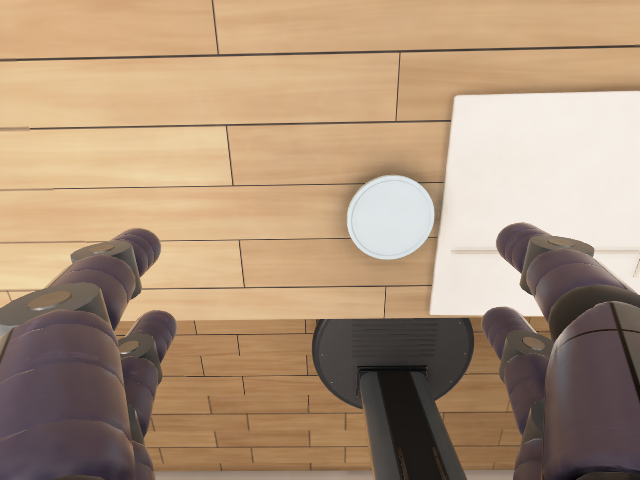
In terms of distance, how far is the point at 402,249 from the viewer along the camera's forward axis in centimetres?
42.0

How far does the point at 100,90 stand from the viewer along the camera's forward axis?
1.286 feet

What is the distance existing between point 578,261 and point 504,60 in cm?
39.0

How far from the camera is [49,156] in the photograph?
42.0 centimetres

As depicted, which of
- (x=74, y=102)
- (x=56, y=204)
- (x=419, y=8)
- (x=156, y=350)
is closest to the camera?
(x=156, y=350)

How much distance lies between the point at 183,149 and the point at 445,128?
350 mm

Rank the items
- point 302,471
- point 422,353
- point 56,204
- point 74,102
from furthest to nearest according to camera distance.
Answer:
point 302,471, point 422,353, point 56,204, point 74,102

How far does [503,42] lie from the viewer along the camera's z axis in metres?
0.371

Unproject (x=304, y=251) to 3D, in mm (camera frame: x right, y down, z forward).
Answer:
(-23, 17, 464)

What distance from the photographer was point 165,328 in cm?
14.9

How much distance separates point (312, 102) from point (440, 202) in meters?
0.222

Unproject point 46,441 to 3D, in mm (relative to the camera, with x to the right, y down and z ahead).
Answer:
(-37, 27, 42)

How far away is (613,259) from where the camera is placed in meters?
0.445

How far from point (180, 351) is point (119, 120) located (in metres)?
1.302

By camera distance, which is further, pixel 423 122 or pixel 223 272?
pixel 223 272

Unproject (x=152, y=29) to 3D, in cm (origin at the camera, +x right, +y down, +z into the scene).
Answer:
(-20.1, -25.2, 36.9)

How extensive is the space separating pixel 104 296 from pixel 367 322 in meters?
1.050

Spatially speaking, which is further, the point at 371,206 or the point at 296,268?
the point at 296,268

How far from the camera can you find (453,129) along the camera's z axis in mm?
397

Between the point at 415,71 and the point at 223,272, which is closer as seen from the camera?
the point at 415,71

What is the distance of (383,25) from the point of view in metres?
0.366

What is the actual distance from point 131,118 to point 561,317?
482 millimetres

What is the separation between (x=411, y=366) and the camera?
1133mm
